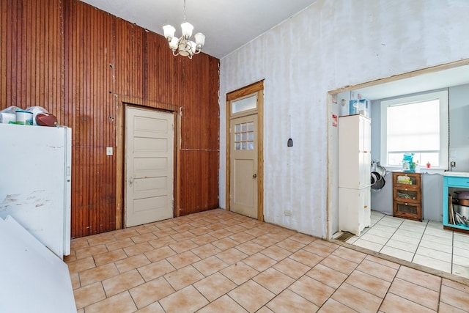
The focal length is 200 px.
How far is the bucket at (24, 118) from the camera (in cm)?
218.9
